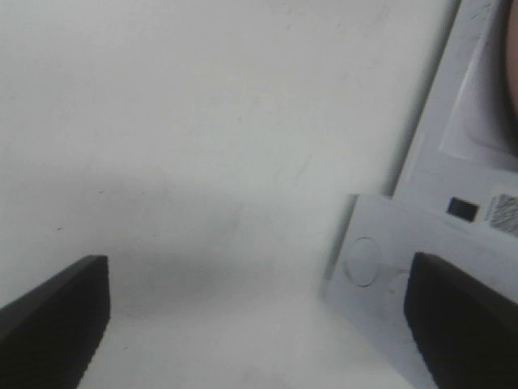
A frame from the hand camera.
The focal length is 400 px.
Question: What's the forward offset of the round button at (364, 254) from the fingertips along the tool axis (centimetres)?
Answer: 16.3 centimetres

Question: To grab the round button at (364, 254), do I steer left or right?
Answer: Right

